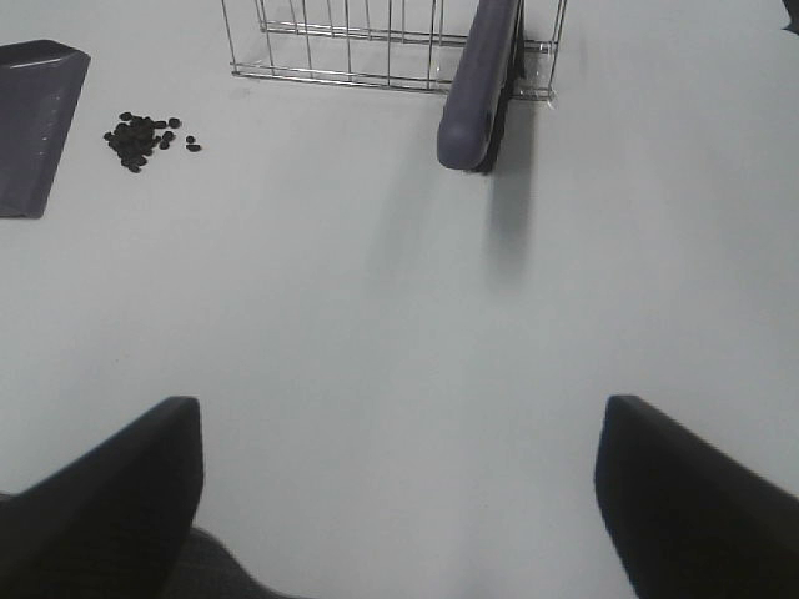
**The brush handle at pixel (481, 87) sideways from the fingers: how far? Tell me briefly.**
Should be 0.052m to the right.

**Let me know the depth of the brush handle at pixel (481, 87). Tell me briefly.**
I'd estimate 0.357m.

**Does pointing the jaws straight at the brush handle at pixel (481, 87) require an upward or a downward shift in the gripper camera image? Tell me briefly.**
The gripper should go up.

